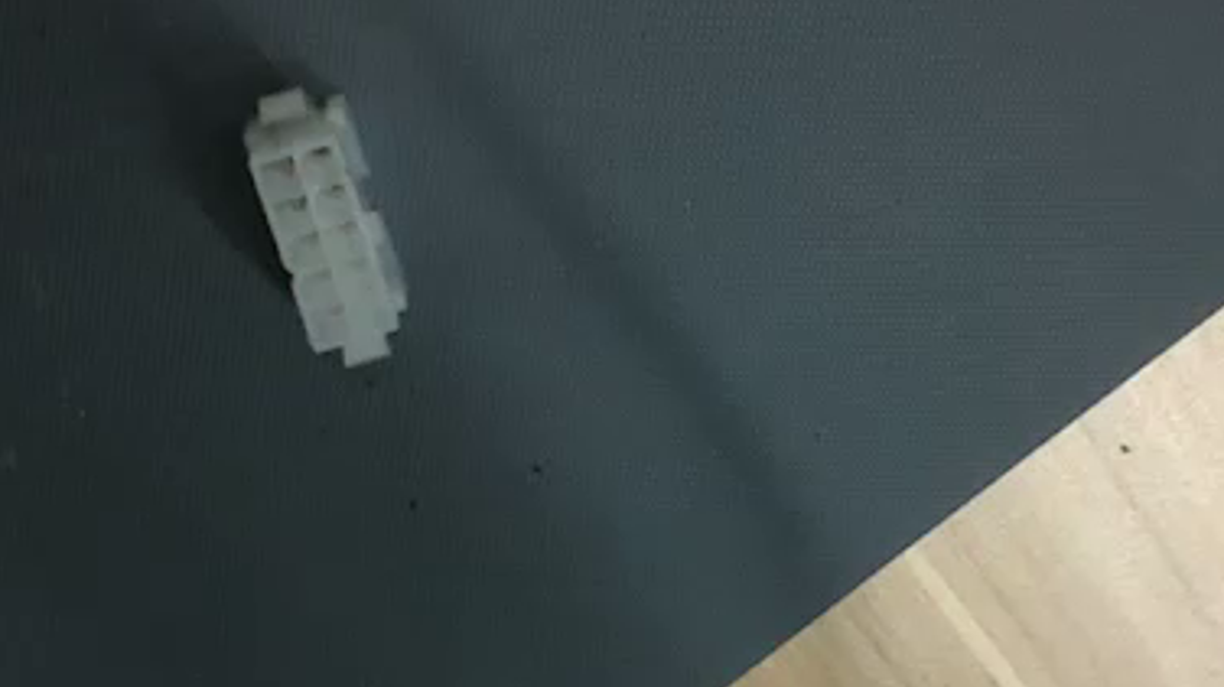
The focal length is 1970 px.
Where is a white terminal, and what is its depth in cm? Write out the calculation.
Location: (330, 223)
Endpoints: (282, 91), (373, 363)
Span in the image = √((373 - 282)² + (363 - 91)²) = 287 px
Physical span ≈ 3.1 cm
Depth = focal length × physical span / span in the image = 1970 × 3.1 / 287 = 21.3 cm
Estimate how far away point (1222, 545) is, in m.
0.274
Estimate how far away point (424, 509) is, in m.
0.253
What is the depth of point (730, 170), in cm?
24.5
